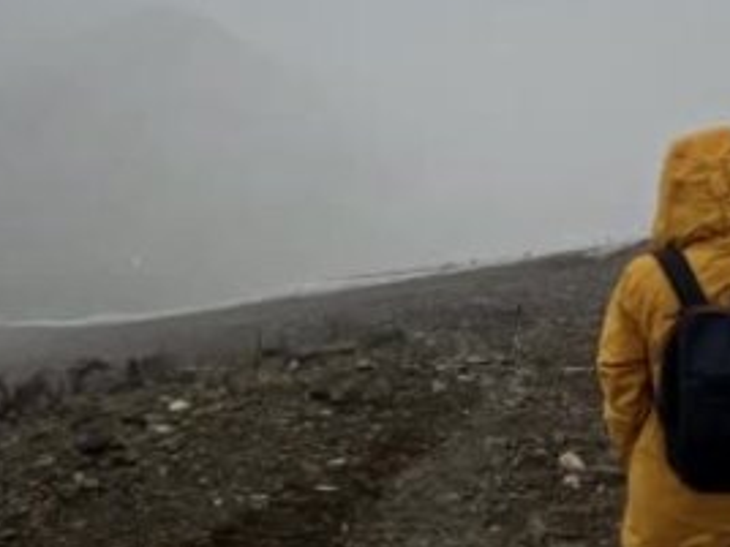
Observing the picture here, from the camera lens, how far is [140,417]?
9690mm

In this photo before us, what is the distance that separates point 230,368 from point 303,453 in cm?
321

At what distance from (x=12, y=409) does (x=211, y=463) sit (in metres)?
3.59

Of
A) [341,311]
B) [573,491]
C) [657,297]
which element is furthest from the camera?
[341,311]

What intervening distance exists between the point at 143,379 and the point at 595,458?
20.2ft

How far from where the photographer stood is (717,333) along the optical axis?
3.28m

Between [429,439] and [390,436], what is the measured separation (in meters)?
0.40

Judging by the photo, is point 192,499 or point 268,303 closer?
point 192,499

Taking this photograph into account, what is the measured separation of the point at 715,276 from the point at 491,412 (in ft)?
21.4

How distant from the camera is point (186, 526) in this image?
736cm

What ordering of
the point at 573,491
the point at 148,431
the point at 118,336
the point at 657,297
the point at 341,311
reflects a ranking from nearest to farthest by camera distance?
the point at 657,297, the point at 573,491, the point at 148,431, the point at 341,311, the point at 118,336

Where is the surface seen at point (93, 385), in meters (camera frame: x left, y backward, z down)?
(3.53, -12.56, 1.50)

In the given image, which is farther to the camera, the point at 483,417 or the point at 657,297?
the point at 483,417

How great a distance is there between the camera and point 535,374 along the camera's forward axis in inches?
440

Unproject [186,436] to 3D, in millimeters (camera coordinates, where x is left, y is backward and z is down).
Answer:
(1710, -9154, 1633)

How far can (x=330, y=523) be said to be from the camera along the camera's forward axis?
7423mm

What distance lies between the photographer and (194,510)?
300 inches

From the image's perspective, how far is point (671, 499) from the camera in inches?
144

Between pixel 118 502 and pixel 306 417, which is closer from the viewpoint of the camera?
pixel 118 502

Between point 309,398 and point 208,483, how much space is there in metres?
2.12

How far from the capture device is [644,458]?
383 cm

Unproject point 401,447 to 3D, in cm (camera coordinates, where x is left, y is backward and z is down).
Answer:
(-41, -892, 177)

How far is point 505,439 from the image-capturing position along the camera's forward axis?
8.99 metres
